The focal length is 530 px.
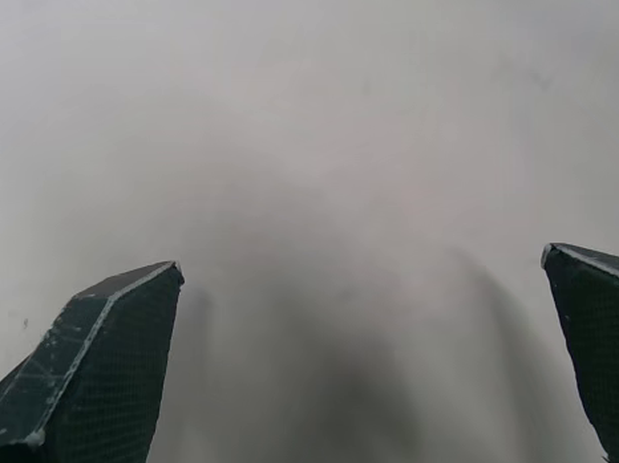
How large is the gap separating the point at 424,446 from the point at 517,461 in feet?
0.06

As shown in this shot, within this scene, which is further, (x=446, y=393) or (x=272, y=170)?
(x=272, y=170)

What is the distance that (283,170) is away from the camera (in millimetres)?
140

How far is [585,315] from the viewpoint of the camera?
0.281 ft

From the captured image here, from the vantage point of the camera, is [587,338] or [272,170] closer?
[587,338]

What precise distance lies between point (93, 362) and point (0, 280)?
0.230ft

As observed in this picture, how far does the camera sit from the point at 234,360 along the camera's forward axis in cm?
11.1

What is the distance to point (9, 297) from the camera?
0.12 meters

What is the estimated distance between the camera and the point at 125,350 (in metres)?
0.07

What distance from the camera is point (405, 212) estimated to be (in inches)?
5.15

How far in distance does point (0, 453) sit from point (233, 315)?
64 millimetres

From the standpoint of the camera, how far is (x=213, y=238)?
129 mm

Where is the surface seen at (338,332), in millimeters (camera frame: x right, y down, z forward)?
(6, 22, 115)

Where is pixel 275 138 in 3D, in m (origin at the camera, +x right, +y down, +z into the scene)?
(-0.009, -0.026, 0.146)

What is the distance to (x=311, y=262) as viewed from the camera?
0.412 feet

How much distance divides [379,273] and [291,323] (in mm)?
24

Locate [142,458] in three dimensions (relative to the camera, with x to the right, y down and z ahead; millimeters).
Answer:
(-26, 35, 80)

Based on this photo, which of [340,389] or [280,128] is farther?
[280,128]

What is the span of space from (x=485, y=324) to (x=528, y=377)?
14 millimetres

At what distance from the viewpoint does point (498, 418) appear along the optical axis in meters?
0.10

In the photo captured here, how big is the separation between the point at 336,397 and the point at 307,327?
0.055ft
